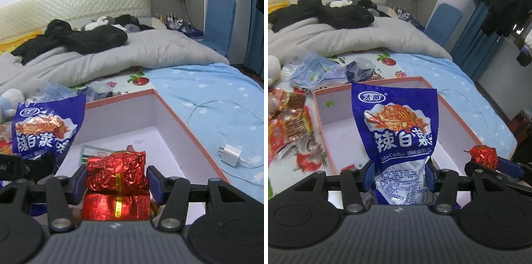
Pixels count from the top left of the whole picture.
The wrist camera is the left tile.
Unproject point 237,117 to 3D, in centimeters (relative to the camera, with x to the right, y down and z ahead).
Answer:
(33.7, -4.3, 52.2)

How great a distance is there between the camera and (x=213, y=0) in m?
1.278

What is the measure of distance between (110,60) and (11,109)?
17.63 inches

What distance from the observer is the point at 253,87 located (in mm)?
668

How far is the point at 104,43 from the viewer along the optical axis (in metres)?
0.832

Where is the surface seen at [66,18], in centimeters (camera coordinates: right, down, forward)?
(-66.0, -117.4, 158.4)

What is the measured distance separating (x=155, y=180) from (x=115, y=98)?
1.155ft

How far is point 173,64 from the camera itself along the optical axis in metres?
0.790

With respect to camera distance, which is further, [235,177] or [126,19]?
[126,19]

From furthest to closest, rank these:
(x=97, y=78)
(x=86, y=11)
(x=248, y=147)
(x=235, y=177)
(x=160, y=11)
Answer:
(x=160, y=11) > (x=86, y=11) > (x=97, y=78) > (x=248, y=147) > (x=235, y=177)

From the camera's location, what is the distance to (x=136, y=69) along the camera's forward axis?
810mm

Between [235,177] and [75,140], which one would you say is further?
[75,140]

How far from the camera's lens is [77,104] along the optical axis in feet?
0.745

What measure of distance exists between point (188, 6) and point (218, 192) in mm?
2195

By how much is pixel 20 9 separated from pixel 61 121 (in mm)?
1993

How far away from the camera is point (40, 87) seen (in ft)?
2.062

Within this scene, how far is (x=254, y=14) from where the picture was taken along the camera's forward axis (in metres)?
1.494
